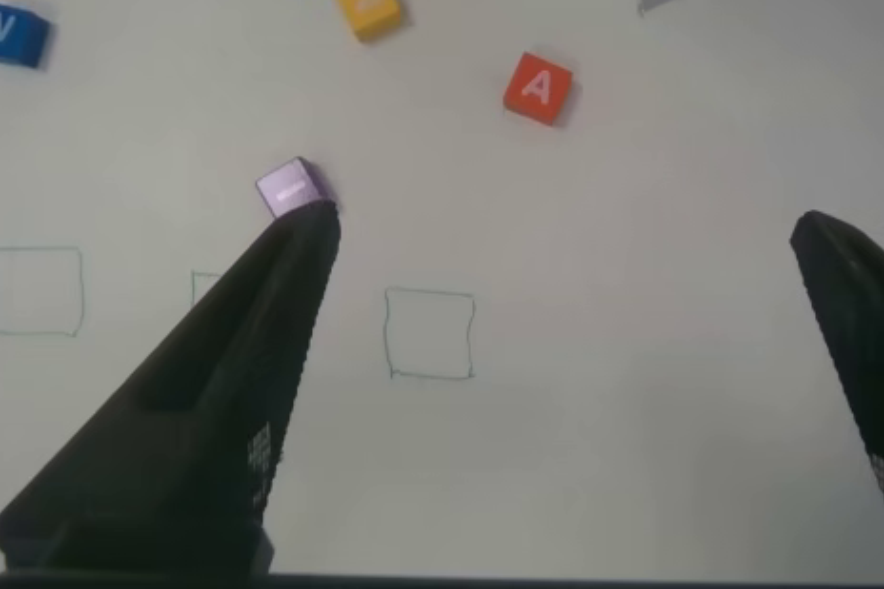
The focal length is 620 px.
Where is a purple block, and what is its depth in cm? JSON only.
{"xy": [290, 187], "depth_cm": 34.0}
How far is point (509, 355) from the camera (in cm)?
34.8
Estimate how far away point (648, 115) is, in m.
0.36
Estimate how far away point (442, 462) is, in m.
0.34
